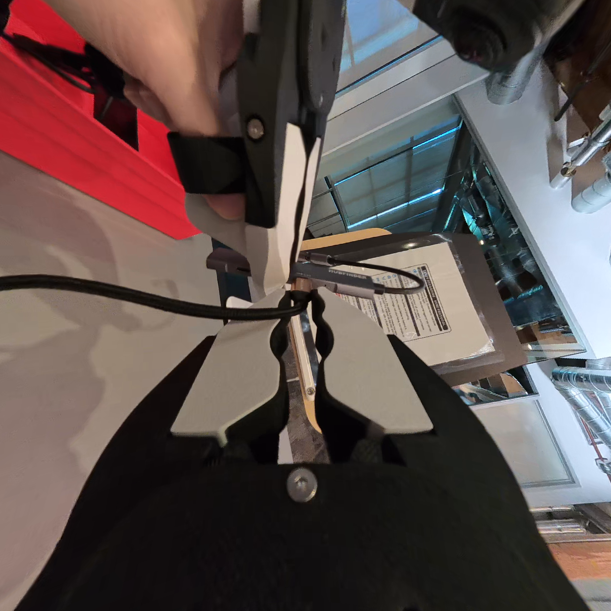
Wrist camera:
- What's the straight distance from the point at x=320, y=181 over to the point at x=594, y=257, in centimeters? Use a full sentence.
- The segment joining the point at x=320, y=181 and the point at x=594, y=257 has a length of 325.9 cm.
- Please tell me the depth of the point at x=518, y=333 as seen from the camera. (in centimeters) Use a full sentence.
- Seen from the camera, the point at x=518, y=333 lies at a depth of 434.1 cm.
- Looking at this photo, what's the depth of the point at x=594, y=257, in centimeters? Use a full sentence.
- From where the picture was taken, the point at x=594, y=257 is about 214.9 cm away.
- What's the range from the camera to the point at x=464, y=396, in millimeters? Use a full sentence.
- The camera is separated from the point at x=464, y=396 by 3530 mm.
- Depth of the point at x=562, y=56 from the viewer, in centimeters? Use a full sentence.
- The z-distance from the camera to the point at x=562, y=56 is 250.3 cm.
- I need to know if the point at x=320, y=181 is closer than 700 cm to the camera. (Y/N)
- Y
